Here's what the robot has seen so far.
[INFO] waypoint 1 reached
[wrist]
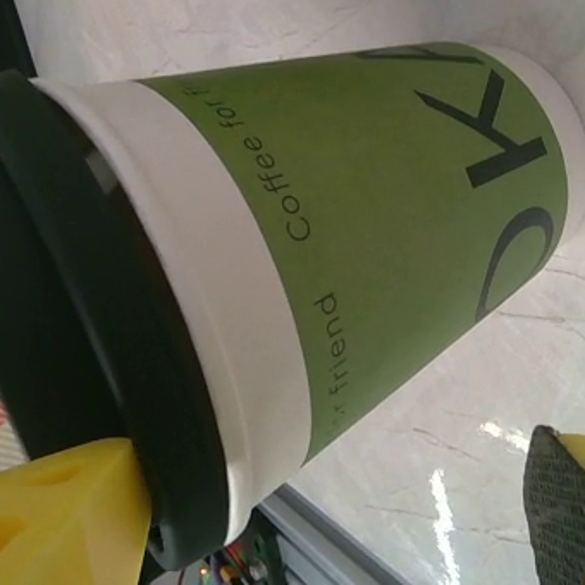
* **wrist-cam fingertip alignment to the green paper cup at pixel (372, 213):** 0.5cm right; 2.5cm up
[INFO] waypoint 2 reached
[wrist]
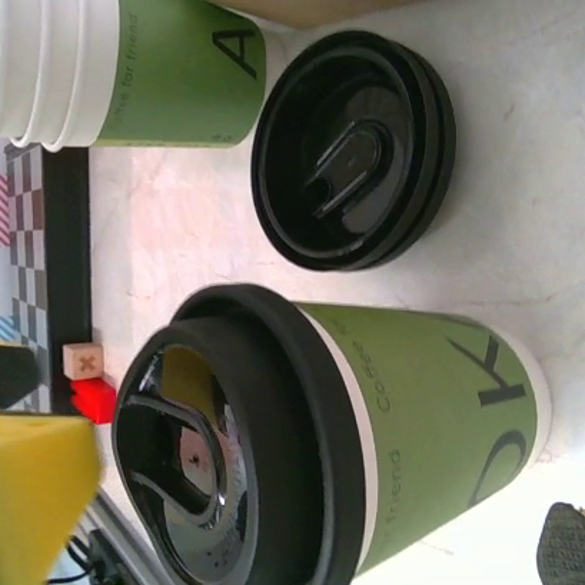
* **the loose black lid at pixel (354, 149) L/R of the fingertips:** Right
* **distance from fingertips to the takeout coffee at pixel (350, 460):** 3.0cm
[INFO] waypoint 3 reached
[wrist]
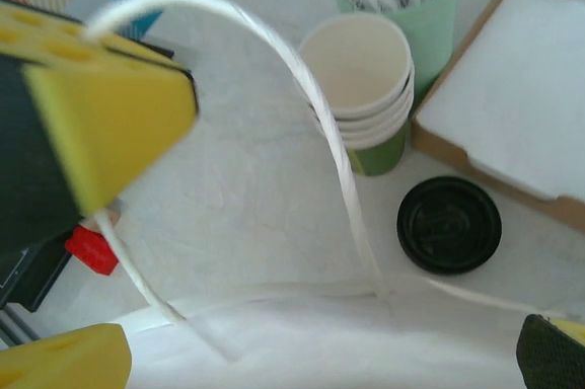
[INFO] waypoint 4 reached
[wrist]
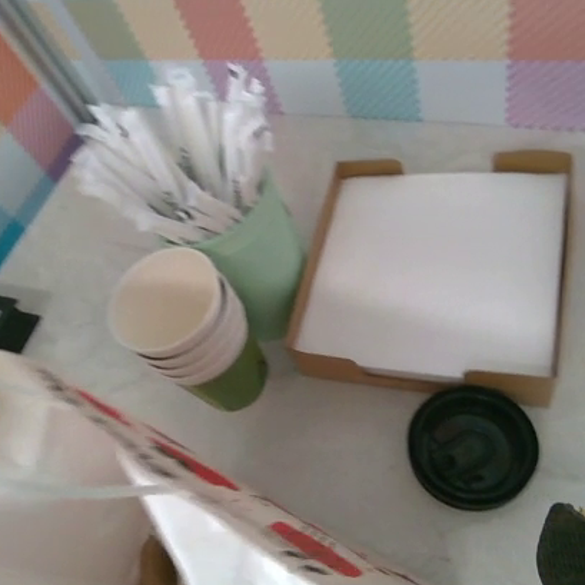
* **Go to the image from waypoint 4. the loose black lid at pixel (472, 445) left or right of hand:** Right
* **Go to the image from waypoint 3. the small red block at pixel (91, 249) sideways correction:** 26.4cm left
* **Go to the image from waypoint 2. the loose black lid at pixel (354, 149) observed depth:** 22.9cm
